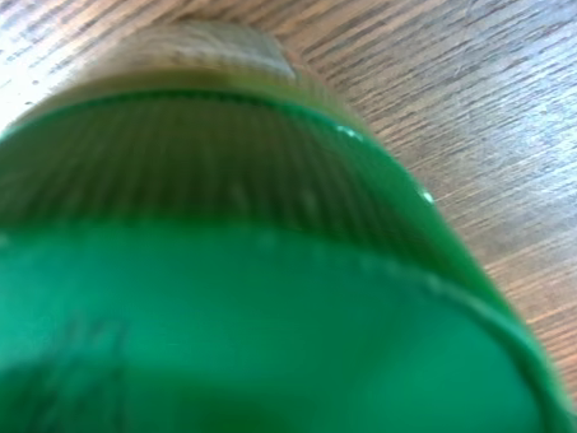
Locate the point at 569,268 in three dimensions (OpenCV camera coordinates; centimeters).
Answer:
(9.4, 1.7, 14.5)

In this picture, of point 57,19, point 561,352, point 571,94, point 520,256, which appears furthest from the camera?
point 561,352

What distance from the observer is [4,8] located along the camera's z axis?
8.3 cm

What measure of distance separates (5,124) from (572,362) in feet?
0.71

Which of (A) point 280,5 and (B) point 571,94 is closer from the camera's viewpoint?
(A) point 280,5

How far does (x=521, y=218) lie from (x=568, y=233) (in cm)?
1.9

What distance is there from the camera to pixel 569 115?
11.5 cm

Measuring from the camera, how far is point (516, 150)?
0.12 metres

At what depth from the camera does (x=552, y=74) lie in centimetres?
10.8

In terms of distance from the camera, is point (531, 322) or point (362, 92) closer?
point (362, 92)

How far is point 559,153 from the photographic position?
12.1 centimetres

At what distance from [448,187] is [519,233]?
32 mm

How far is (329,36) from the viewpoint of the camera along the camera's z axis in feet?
0.31

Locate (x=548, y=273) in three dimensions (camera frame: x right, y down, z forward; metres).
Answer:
(0.087, 0.019, 0.146)

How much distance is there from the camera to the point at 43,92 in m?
0.09

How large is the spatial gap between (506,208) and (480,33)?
0.05 metres

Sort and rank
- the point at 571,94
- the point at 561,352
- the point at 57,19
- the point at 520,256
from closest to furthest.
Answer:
1. the point at 57,19
2. the point at 571,94
3. the point at 520,256
4. the point at 561,352

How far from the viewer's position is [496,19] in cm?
9.9

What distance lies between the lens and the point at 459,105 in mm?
109

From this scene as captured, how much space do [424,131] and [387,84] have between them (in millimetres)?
17

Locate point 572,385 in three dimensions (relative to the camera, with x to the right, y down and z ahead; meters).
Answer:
(0.119, 0.071, 0.183)

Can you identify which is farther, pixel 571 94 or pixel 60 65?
pixel 571 94

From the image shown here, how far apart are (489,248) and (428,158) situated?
42 mm
